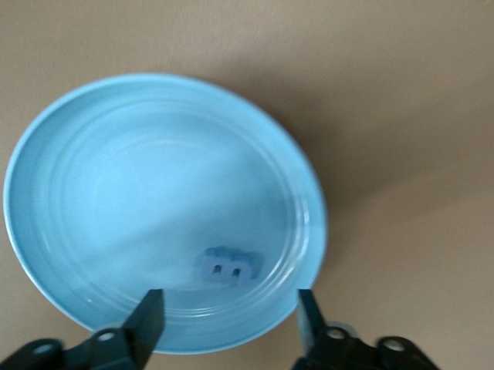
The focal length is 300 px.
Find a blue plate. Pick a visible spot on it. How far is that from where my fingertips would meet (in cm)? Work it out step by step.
Where the fingertips would meet: pixel (230, 301), depth ≈ 16.4 cm
Blue plate: pixel (93, 170), depth ≈ 18.6 cm
Forward = object depth − fingertip depth = 18.6 − 16.4 = 2.2 cm
Right of the fingertips ≈ -8.7 cm
Down from the fingertips ≈ -7.3 cm
Straight-line distance = √(forward² + right² + down²) = √(2.2² + (-8.7)² + (-7.3)²) = 11.6 cm
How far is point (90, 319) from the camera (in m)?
0.211
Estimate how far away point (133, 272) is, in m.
0.212
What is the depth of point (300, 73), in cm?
17.2
